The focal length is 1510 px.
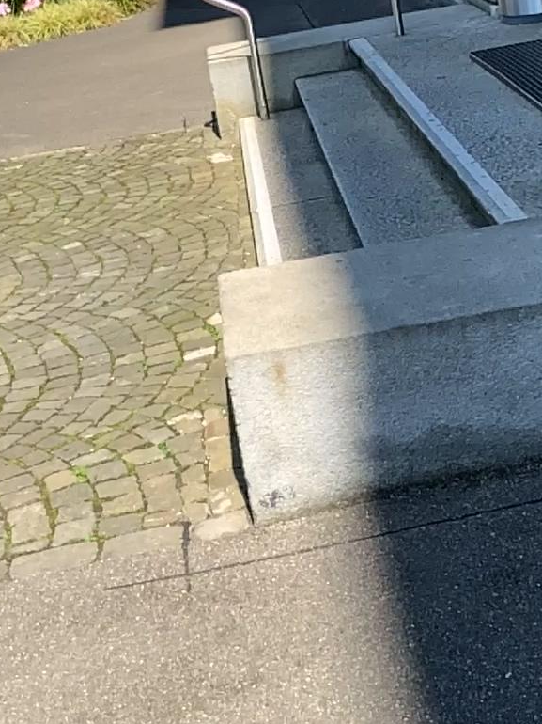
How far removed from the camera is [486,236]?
368 cm

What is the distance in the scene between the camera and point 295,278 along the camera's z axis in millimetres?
3556

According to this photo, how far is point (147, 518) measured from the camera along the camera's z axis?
148 inches

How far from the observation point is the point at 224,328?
3.47 metres

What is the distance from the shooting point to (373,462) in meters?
3.40

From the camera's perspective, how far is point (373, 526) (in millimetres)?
3329

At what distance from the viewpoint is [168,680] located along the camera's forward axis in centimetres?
292

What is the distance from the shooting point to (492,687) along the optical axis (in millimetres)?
2684
